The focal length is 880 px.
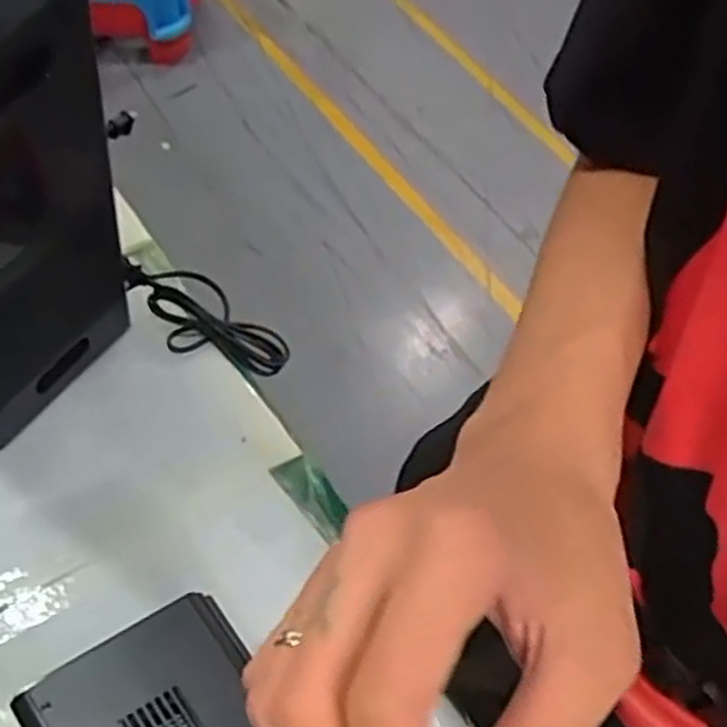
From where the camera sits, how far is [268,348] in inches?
34.88

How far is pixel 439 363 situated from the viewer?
1883 millimetres

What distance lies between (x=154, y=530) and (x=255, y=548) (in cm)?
9.1

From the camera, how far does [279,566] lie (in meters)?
0.731

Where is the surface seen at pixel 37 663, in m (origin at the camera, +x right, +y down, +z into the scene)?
(-0.263, 0.240, 0.660)

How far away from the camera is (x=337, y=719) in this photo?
0.625 ft

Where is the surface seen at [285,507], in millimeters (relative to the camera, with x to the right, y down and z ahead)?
(-70, 127, 772)

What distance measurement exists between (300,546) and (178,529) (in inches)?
4.24

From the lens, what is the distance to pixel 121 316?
2.760 feet

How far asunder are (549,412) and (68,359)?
1.962 feet

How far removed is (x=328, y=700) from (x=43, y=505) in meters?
0.607

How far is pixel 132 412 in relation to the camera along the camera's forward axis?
0.811 metres

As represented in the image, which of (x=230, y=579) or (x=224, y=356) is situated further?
(x=224, y=356)

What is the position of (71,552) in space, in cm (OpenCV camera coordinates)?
(-25.0, 16.0, 71.7)

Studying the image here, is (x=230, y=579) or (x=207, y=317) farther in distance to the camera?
(x=207, y=317)

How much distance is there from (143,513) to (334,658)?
23.17 inches

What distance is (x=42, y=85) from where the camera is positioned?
0.593 meters

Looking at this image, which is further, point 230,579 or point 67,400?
point 67,400

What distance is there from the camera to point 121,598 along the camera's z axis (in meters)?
0.704

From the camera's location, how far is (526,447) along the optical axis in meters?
0.275

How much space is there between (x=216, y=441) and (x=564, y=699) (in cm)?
62.0
